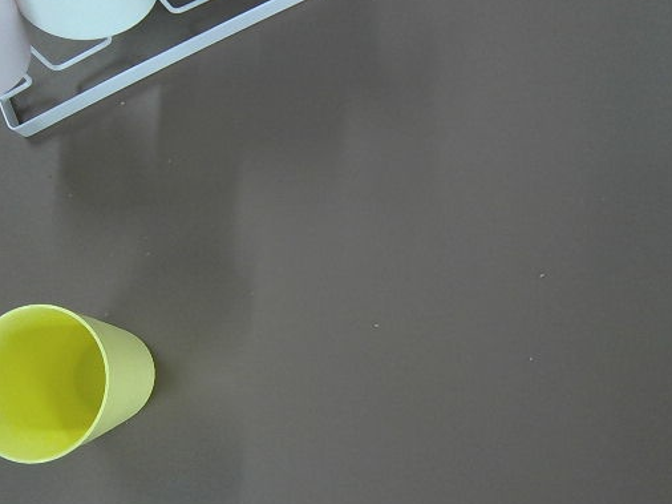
If I'm looking through this camera, how far away is pixel (587, 270) in inches?
Answer:
Roughly 14.0 in.
What distance separates pixel (662, 59) from the camera in inches?
Answer:
Roughly 14.6 in.
Tell me how far into the scene pixel (146, 71) sits, measured from the camera. In inches, please.
Answer:
Roughly 15.9 in.
So how far is pixel (662, 59) from pixel (255, 248) in inches?
Answer:
Roughly 10.7 in.
Pixel (360, 419) — depth in inches?
Answer:
Roughly 14.1 in.
